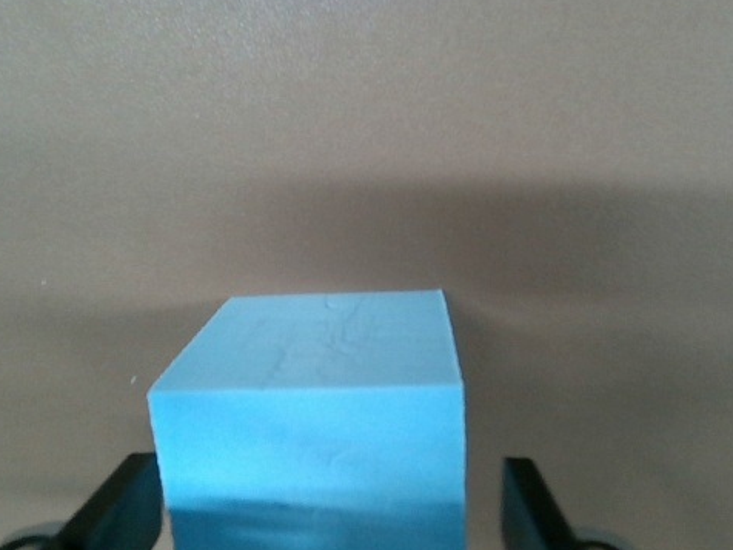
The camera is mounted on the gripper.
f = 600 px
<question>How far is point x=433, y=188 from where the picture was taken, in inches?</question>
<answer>Roughly 6.2 inches.</answer>
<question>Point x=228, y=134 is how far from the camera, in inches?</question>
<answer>6.2 inches or so.</answer>
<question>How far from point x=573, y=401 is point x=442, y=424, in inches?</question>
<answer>Estimated: 3.1 inches.</answer>
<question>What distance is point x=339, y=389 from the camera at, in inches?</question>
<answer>4.4 inches or so.</answer>
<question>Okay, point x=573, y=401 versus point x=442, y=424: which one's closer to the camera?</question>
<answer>Point x=442, y=424, by the look of it.</answer>
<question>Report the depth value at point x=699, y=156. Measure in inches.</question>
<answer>The depth is 6.0 inches.</answer>
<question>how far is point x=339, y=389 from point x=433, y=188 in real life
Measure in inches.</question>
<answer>It comes to 2.7 inches.</answer>
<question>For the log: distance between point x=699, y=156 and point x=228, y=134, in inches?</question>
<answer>~4.9 inches</answer>
